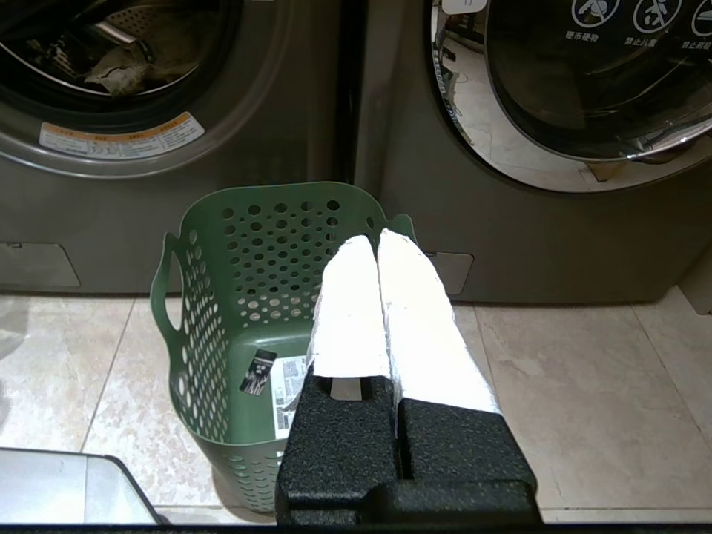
What's the range from the camera to the spot at (256, 434)?
around 75.2 cm
The laundry basket at (244, 296) from the spot at (15, 419), distance?
around 41.1 cm
I want to know how far the laundry basket at (244, 296) is from the camera.
around 81.1 cm
Okay, the spot at (15, 419) versus the spot at (504, 356): which one's closer to the camera?
the spot at (15, 419)
depth of the spot at (122, 319)
around 88.2 cm
